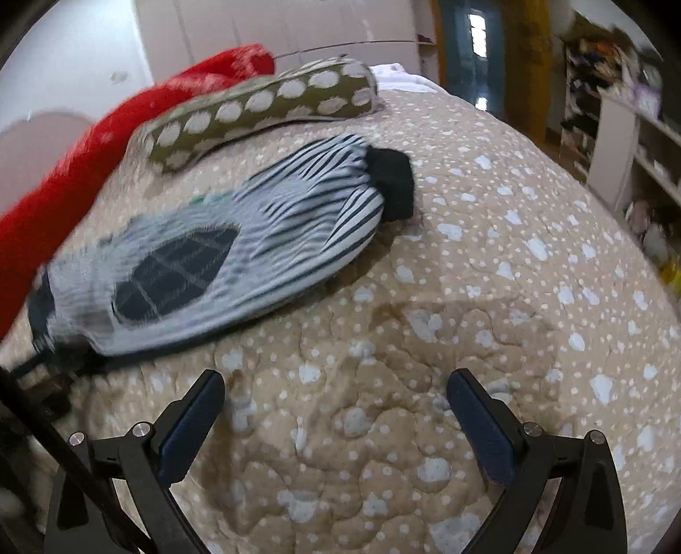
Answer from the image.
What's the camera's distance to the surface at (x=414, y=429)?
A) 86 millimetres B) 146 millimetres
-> A
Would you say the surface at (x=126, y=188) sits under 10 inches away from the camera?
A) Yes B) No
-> B
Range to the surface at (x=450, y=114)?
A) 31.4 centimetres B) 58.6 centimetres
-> A
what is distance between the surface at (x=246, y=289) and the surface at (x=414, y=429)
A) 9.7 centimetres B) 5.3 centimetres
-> A
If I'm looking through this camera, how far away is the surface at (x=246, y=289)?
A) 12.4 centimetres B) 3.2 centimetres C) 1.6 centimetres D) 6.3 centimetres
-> A
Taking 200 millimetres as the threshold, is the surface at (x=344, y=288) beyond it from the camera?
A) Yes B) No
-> B
